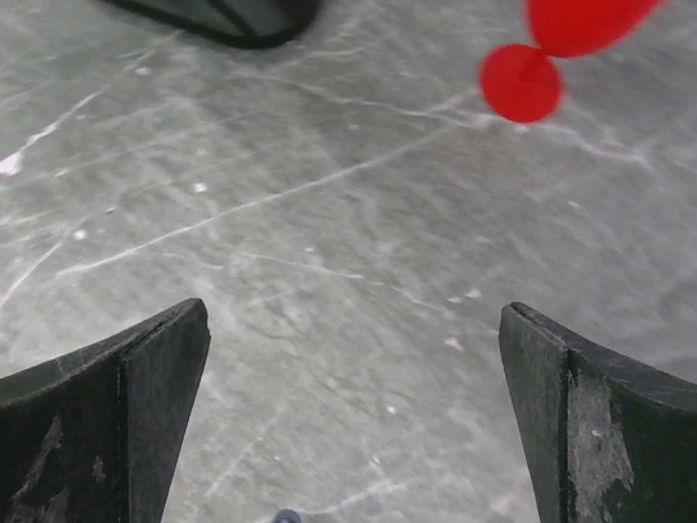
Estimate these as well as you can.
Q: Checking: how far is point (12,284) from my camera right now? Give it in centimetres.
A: 37.6 centimetres
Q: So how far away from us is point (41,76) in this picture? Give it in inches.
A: 16.1 inches
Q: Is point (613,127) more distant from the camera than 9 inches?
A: Yes
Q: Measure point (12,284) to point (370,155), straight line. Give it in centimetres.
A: 28.4 centimetres
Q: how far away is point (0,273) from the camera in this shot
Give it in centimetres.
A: 37.8 centimetres
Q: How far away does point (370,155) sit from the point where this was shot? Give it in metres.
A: 0.405 metres
